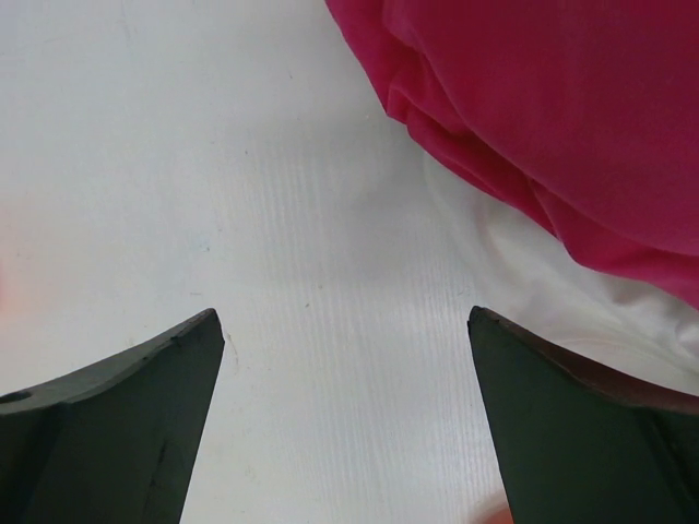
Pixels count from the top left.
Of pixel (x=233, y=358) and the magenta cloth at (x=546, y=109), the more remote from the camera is pixel (x=233, y=358).
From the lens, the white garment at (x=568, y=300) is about 8.8 inches away.
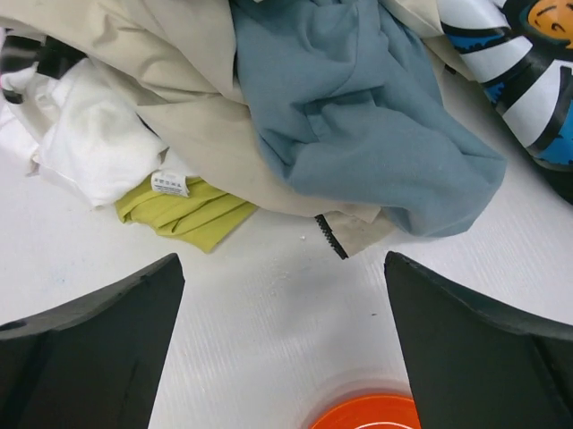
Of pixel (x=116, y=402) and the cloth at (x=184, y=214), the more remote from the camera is the cloth at (x=184, y=214).
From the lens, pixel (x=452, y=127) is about 8.4 inches away.
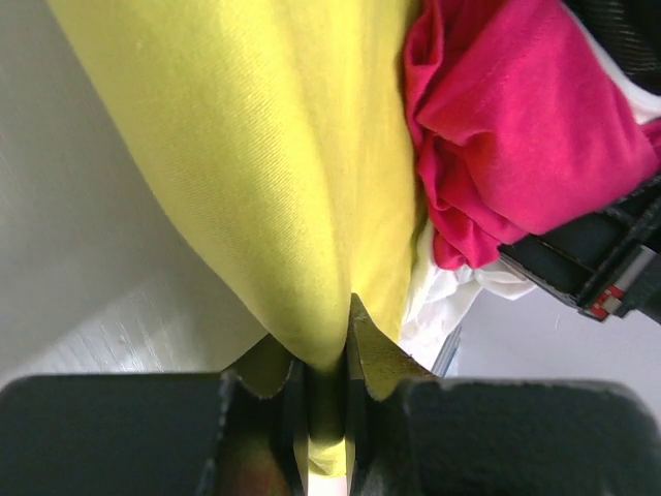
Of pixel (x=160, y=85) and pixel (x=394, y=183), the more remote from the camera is pixel (x=394, y=183).
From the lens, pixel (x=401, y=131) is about 7.4 inches away.
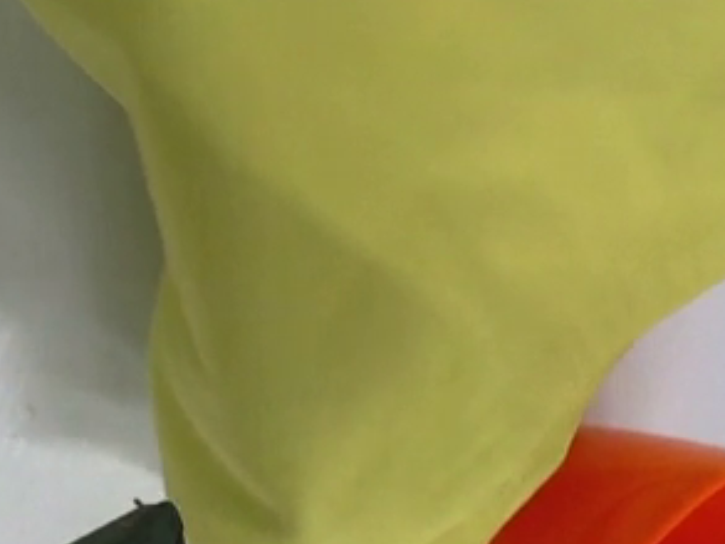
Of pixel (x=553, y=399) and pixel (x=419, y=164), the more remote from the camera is pixel (x=553, y=399).
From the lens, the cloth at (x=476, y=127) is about 7.3 inches away.
